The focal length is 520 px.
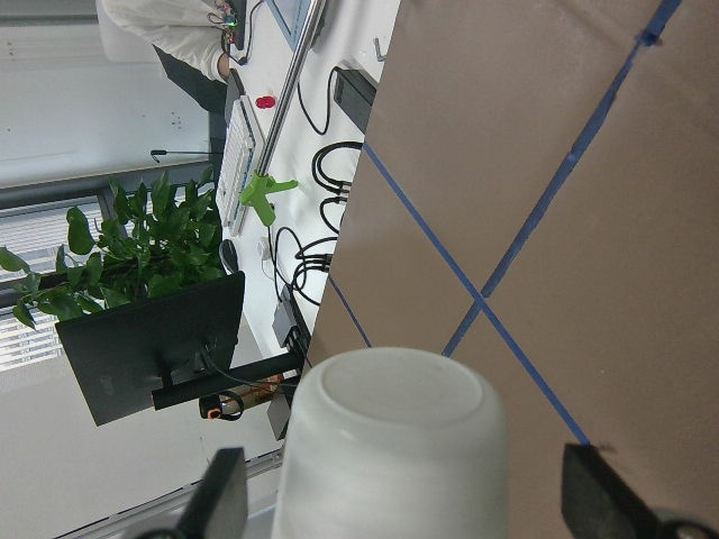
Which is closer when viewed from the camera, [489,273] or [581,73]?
[581,73]

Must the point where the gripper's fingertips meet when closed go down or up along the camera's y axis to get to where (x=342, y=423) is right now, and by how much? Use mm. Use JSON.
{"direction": "up", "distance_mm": 20}

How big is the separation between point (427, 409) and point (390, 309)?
0.51 meters

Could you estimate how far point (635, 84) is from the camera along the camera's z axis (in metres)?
0.31

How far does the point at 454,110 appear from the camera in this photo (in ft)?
1.50

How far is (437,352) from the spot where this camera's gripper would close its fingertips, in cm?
41.7

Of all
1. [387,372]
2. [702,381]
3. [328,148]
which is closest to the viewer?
[387,372]

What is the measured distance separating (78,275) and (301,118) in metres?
2.25

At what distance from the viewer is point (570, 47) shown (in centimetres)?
34.5

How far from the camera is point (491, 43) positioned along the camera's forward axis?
403 mm

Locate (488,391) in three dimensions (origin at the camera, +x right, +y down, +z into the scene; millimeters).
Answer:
(34, 33, 142)

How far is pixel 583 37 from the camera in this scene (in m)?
0.34

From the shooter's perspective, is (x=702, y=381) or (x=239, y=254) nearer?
(x=702, y=381)

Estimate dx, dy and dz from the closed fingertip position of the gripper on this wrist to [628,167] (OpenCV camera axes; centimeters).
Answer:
(15.6, -12.2, 16.9)

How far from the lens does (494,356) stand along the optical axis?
1.596ft

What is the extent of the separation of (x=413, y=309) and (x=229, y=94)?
0.84m

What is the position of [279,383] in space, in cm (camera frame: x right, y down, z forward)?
(-19.0, 26.2, 119.9)

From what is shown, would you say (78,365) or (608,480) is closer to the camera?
(608,480)

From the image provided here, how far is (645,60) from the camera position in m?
0.30

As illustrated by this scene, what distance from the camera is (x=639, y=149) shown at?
320 mm

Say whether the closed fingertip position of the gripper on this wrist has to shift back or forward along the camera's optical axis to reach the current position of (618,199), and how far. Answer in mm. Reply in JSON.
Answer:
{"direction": "forward", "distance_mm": 180}

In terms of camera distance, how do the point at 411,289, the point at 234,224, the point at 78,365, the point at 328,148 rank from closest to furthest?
the point at 411,289, the point at 328,148, the point at 78,365, the point at 234,224

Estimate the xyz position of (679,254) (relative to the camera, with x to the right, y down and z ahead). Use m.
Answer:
(0.190, -0.009, 0.313)

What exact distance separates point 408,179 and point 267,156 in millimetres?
394

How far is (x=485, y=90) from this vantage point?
0.42m

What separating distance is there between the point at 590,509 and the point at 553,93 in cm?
31.0

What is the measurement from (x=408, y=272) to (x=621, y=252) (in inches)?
10.56
